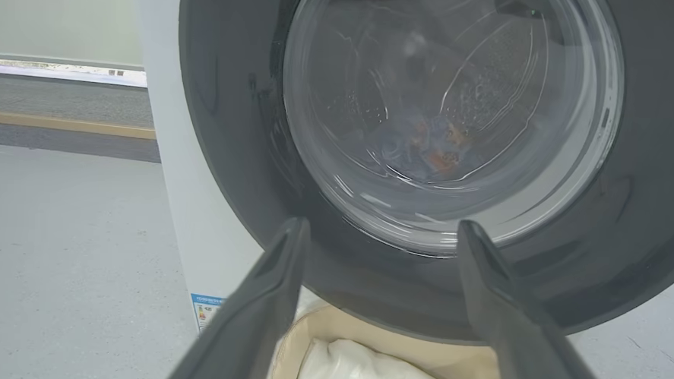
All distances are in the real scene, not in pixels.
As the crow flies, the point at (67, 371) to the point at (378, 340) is 53.1 centimeters.
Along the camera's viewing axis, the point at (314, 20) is 39.2 centimeters out.
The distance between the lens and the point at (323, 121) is 44.4 centimeters.
